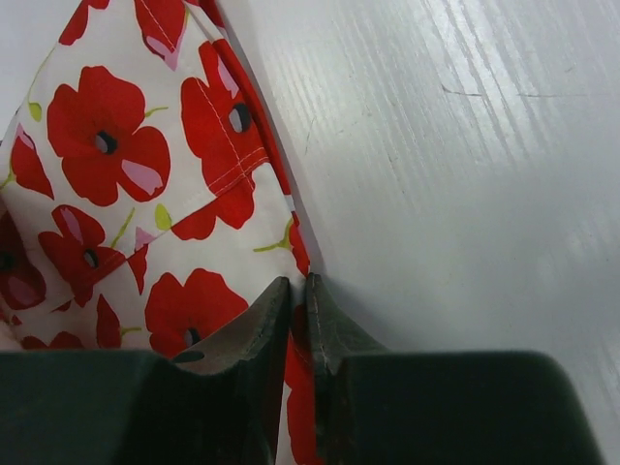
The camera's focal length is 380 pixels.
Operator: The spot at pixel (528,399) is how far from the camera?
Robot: Roughly 3.1 cm from the viewpoint.
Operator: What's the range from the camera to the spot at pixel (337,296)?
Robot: Somewhere near 14.1 cm.
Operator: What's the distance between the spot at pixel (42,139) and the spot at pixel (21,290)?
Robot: Around 9.3 cm.
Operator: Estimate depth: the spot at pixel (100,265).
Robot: Close to 19.1 cm.
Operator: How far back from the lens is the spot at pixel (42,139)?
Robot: 18.7 cm from the camera.
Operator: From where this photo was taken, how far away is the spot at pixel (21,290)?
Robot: Around 21.9 cm.
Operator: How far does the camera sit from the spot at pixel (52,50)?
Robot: Looks like 17.3 cm.
